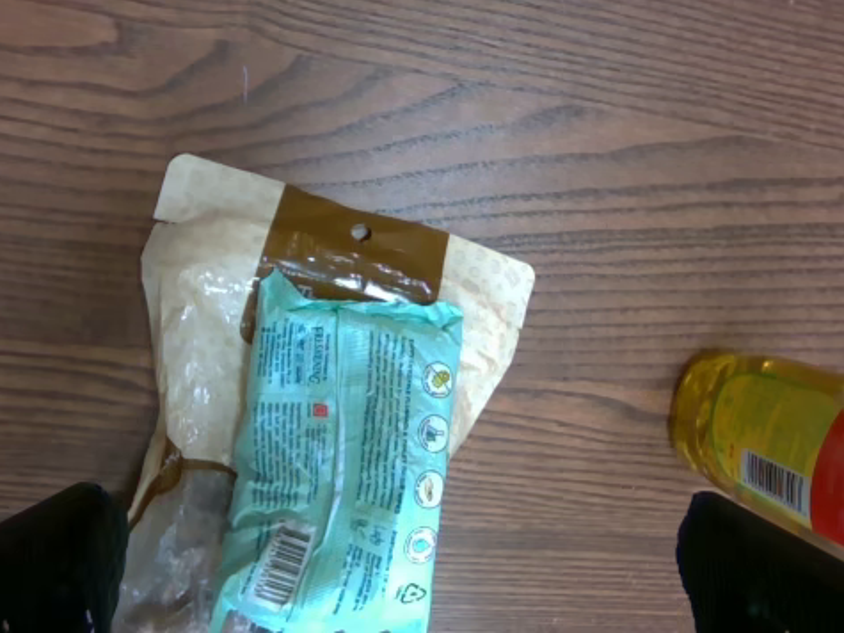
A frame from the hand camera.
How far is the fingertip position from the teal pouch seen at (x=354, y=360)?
Roughly 107mm.
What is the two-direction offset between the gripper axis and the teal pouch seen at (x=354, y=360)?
Left: 13mm, down: 30mm.
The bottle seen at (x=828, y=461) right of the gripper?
Yes.
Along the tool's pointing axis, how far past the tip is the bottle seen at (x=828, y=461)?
Roughly 87mm.
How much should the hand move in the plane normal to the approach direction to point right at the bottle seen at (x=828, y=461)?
Right: 153mm, down: 62mm.
